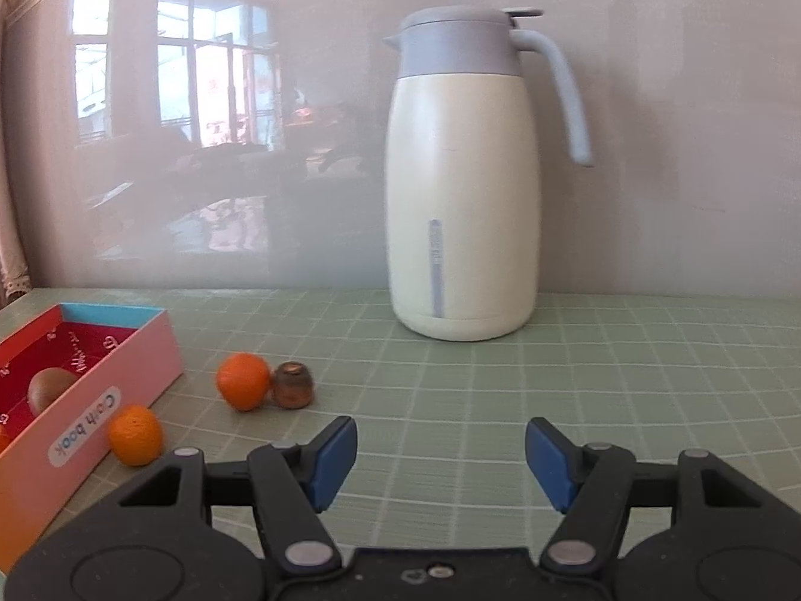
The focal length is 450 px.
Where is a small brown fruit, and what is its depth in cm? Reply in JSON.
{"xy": [292, 385], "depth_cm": 27.7}
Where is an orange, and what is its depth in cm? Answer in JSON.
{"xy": [134, 435], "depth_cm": 21.1}
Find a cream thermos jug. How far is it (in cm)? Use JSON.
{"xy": [465, 214], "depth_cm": 31.3}
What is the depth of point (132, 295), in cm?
47.5
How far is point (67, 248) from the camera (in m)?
0.541
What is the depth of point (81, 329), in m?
0.324
